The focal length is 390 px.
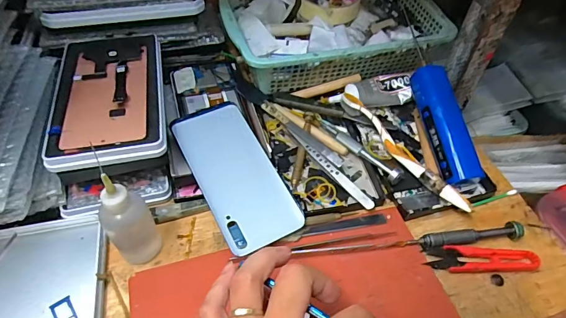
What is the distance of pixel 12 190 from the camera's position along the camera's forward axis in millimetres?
317

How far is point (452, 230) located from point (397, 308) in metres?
0.102

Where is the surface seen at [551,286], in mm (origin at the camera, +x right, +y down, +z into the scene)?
(234, 111, 343)

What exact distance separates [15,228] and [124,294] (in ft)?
0.400

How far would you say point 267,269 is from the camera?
0.252 m

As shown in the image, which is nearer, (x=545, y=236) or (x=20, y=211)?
(x=20, y=211)

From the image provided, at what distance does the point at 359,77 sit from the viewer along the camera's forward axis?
470 millimetres

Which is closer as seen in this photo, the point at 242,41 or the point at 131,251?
the point at 131,251

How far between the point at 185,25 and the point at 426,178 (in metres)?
0.321

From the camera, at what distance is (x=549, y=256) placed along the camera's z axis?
0.364m

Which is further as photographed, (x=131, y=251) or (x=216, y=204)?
(x=216, y=204)

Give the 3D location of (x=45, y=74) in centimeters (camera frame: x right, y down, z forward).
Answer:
(-23.5, -8.4, 38.8)

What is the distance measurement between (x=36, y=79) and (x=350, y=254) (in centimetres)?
34.0

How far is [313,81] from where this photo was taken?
1.531ft

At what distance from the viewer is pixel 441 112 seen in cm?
40.3

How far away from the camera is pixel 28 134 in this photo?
1.140 feet

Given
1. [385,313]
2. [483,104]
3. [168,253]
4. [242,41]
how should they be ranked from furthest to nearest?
[483,104] → [242,41] → [168,253] → [385,313]

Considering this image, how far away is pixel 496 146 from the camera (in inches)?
22.23

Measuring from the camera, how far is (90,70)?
0.399 meters

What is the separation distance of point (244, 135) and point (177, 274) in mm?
147

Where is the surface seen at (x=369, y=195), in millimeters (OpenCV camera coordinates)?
(88, 37, 399)

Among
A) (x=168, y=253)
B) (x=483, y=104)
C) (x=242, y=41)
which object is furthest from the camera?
(x=483, y=104)

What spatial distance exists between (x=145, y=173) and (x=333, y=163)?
188 mm
